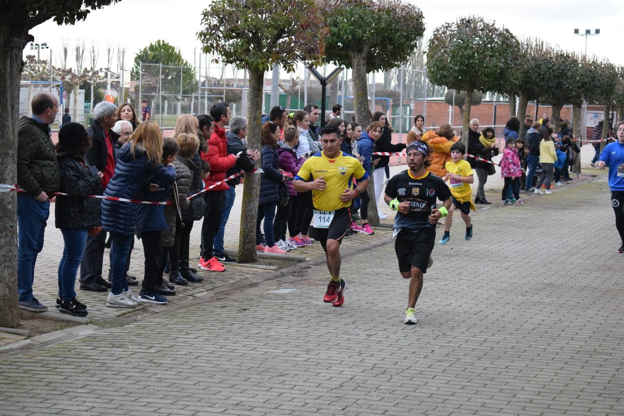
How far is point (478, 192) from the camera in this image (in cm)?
2025

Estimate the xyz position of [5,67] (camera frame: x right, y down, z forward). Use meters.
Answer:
(-2.55, -1.17, 7.05)

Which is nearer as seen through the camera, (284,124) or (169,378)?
(169,378)

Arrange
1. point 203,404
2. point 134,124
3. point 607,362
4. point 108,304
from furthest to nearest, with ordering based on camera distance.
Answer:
point 134,124
point 108,304
point 607,362
point 203,404

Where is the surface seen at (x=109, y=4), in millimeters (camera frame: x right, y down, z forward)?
(-1782, -1790, 7445)

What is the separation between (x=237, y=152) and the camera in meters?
11.1

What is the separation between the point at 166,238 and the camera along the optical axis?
9.17 metres

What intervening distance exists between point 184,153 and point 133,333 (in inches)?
102

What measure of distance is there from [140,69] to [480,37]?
15196mm

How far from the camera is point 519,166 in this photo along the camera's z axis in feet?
64.3

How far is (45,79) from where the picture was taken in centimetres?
4988

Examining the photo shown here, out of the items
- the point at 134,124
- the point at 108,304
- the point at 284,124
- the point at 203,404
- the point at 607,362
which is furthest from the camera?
the point at 284,124

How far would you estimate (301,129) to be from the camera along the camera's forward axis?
518 inches

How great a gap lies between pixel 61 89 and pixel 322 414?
2766cm

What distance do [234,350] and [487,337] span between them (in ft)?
7.40

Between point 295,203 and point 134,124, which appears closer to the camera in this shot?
point 134,124

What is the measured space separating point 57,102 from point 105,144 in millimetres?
1316

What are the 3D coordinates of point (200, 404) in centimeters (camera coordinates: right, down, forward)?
(-72, 127, 546)

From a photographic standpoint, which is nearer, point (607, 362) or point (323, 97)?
point (607, 362)

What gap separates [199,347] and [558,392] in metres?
2.85

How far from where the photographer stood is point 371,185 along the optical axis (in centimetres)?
1537

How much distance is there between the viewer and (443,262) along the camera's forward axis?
11.9 meters

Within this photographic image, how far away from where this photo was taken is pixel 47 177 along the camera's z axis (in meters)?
7.58
